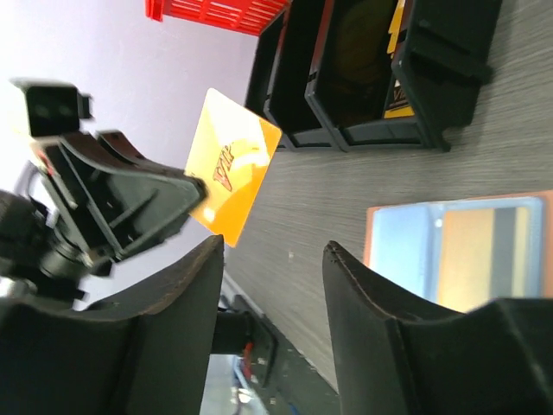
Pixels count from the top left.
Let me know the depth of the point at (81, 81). approx. 0.671 meters
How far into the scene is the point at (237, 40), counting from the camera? approx. 0.774 meters
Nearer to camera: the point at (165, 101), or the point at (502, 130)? the point at (502, 130)
